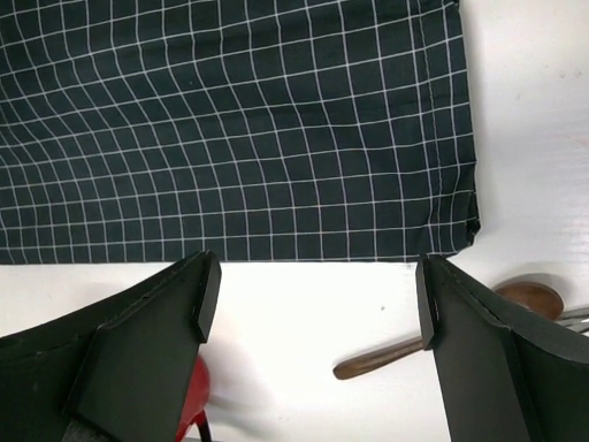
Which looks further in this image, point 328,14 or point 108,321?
point 328,14

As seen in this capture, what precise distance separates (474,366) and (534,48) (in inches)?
7.24

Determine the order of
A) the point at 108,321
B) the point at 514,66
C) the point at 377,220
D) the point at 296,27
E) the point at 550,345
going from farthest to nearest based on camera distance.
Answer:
the point at 377,220
the point at 296,27
the point at 514,66
the point at 108,321
the point at 550,345

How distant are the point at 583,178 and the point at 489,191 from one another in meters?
0.048

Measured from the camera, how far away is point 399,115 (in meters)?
0.240

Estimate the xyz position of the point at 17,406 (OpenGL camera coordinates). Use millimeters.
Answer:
(-37, -25, -65)

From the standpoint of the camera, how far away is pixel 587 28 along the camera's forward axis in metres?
0.200

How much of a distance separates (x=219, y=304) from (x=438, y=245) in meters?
0.174

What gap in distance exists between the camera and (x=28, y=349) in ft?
0.248

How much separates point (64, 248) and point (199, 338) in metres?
0.275

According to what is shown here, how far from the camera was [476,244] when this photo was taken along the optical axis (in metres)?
0.259

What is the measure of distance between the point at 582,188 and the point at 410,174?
0.092 m

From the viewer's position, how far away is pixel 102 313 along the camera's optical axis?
9.7 centimetres

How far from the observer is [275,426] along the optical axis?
374mm

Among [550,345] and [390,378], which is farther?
[390,378]

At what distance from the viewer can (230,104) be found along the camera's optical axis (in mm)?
273

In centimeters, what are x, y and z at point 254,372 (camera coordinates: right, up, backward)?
(-3.0, -11.8, -36.0)

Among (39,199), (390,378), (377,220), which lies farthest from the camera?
(39,199)

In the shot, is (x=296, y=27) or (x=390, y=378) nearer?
(x=296, y=27)

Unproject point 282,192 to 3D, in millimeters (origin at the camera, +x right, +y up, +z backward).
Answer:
(-7, 18, -287)

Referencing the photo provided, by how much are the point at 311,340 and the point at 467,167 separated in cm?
16.8

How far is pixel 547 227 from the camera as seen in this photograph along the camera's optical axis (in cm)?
24.0

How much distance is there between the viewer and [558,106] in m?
0.217
